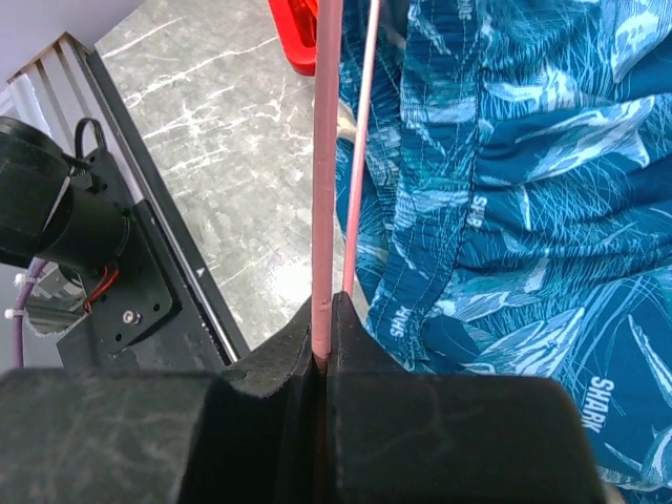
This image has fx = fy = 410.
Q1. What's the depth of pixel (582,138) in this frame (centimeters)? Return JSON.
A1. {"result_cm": 20.4}

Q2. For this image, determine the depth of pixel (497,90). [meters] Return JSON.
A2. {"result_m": 0.213}

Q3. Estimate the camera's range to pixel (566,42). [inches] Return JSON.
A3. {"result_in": 8.0}

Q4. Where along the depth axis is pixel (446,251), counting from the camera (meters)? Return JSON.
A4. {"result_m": 0.236}

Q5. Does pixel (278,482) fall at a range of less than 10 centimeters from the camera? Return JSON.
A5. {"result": true}

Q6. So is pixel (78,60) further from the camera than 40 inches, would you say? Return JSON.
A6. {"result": false}

